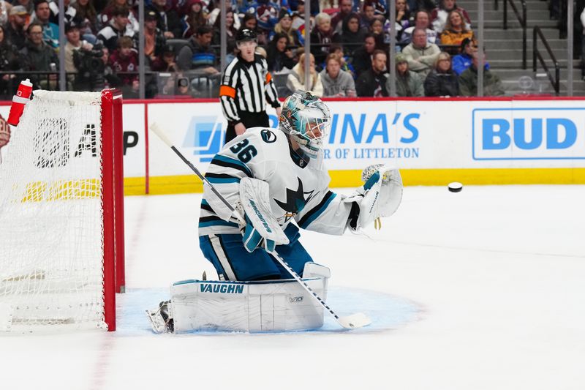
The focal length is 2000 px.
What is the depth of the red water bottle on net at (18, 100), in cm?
717.6
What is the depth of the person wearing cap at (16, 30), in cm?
1653.1
